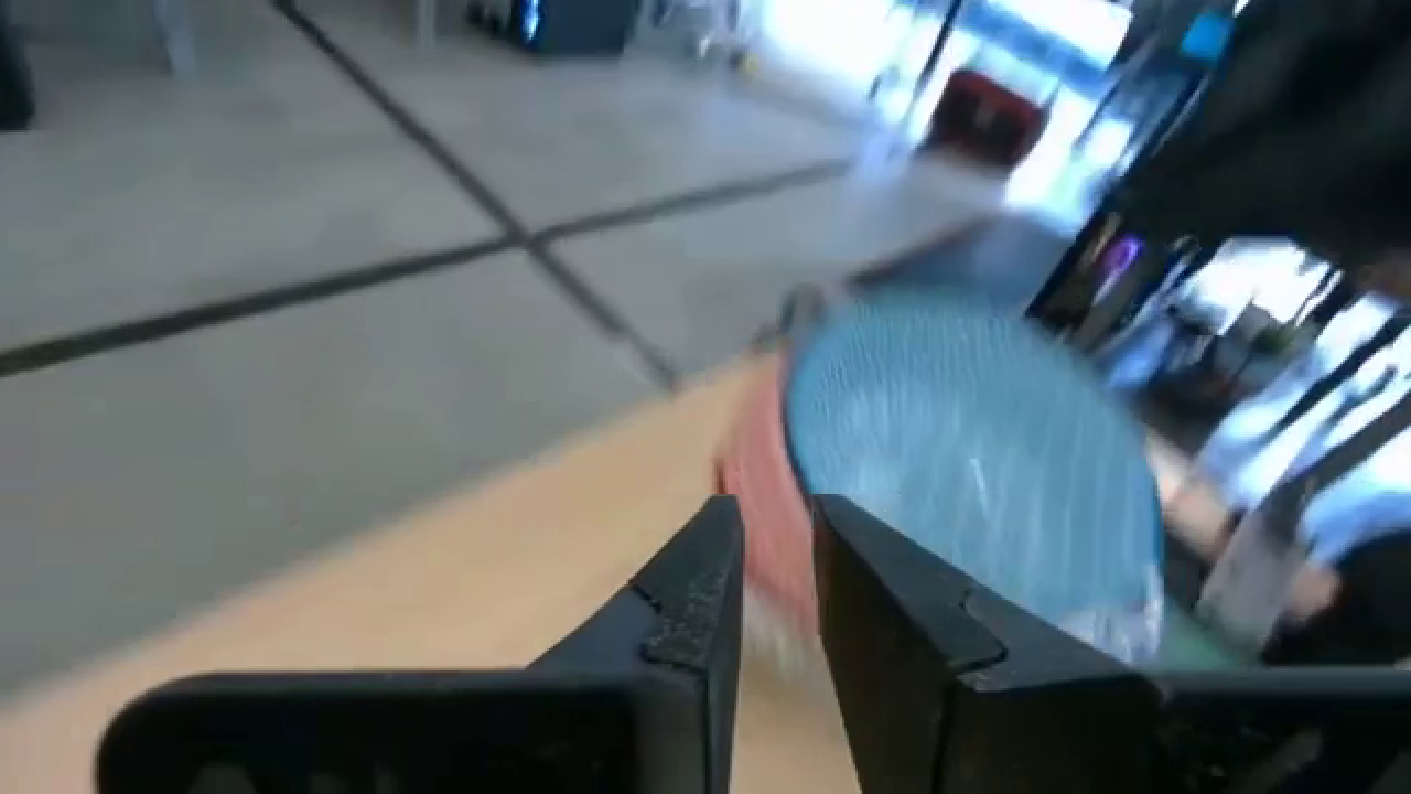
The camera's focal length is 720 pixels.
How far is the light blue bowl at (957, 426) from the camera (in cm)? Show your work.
Actual size ≈ 12.6 cm
Edge pixels: (800, 344), (1160, 537)
Apparent size = √((1160 − 800)² + (537 − 344)²) = 408 px
Distance from the camera = focal length × actual size ÷ apparent size = 720 × 12.6 ÷ 408 = 22.2 cm
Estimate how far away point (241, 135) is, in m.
2.159
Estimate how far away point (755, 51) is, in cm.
372.8
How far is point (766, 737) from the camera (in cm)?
24.8
